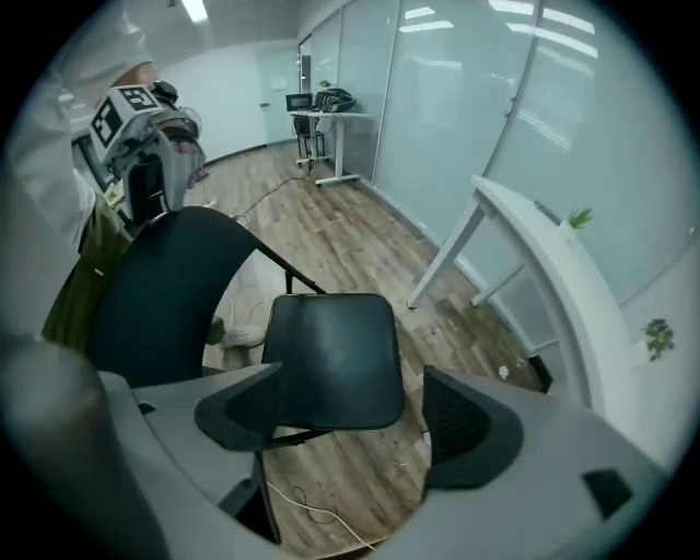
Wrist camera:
**Question:** Estimate the camera's range to the seat seen at (333, 354). Roughly is fine. Don't use digits.
**Answer:** Forty-four centimetres

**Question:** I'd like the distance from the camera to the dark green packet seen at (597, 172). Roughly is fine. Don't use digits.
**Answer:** Not in view

